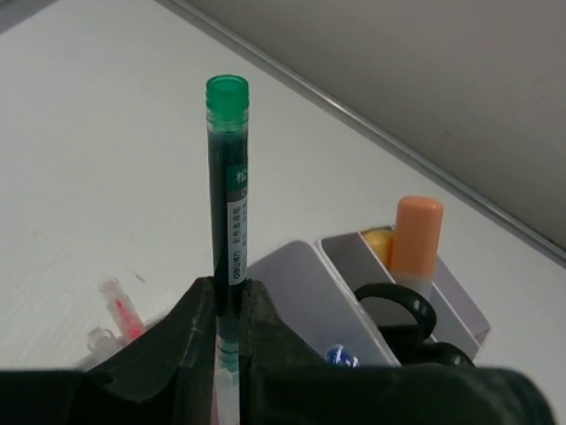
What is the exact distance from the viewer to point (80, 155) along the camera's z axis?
0.349 m

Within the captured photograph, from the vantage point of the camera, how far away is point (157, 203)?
35.4cm

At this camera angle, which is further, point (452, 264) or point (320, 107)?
point (320, 107)

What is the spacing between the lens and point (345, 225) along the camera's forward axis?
1.387 ft

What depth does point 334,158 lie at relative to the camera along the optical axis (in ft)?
1.529

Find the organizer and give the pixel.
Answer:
[298,286]

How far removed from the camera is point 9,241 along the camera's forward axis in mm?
291

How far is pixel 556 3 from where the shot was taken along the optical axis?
1.503 ft

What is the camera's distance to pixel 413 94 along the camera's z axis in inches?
22.19

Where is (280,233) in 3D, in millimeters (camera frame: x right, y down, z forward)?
(-3, 17, 388)

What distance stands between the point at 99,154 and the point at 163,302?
12.9cm

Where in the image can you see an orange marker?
(416, 238)

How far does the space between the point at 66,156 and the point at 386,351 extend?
0.875ft

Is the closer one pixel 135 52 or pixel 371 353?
pixel 371 353

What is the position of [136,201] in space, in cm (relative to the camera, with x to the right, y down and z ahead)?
(-10.9, -0.8, 34.7)

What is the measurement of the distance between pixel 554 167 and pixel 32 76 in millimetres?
548

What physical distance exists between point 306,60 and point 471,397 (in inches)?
22.78

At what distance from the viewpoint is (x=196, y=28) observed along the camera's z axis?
0.492 metres

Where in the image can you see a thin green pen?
(225, 182)

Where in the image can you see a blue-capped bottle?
(341, 357)

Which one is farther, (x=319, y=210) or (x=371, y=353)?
(x=319, y=210)
